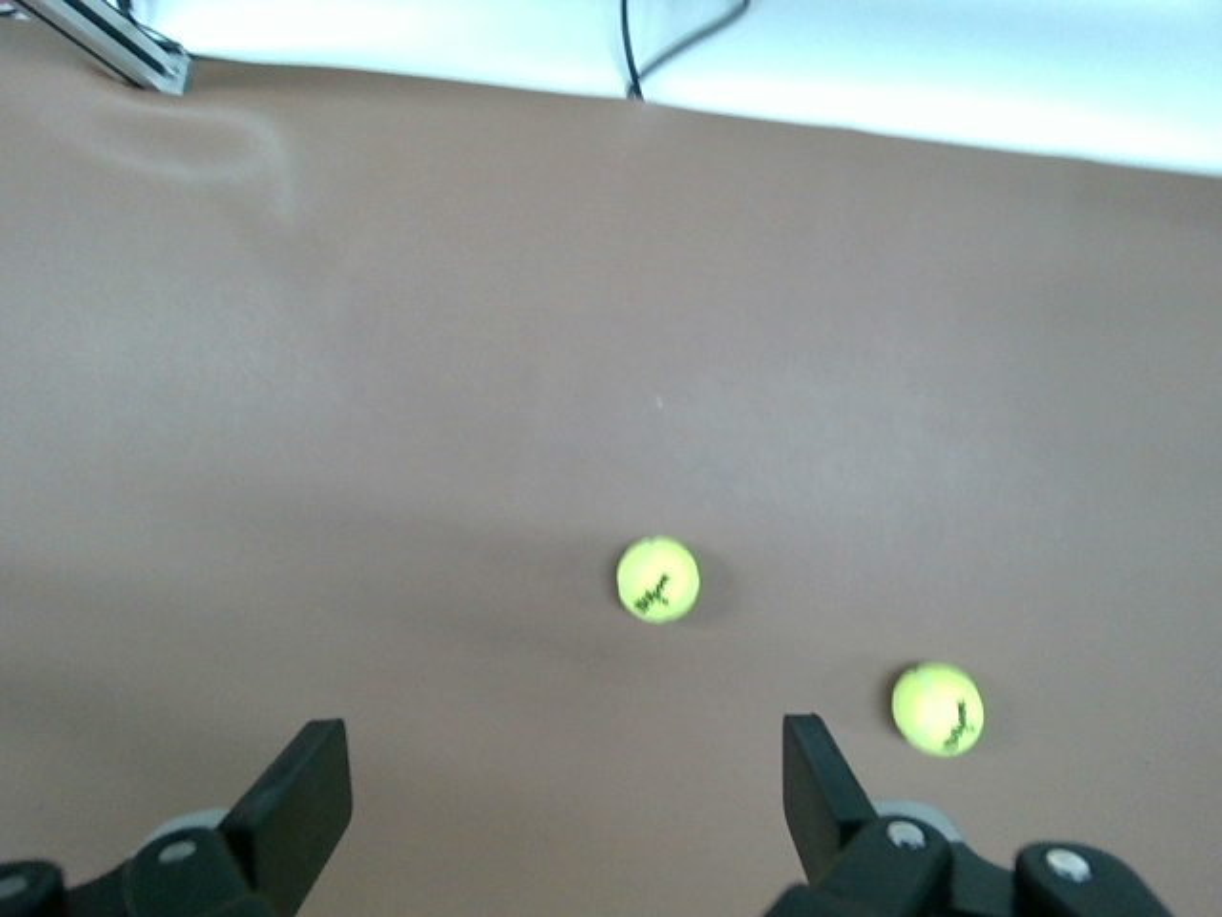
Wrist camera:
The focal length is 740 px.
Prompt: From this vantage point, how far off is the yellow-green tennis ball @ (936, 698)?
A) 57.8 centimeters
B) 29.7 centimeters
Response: A

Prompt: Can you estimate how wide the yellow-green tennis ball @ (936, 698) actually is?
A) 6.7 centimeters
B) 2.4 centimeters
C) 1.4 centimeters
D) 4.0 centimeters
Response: A

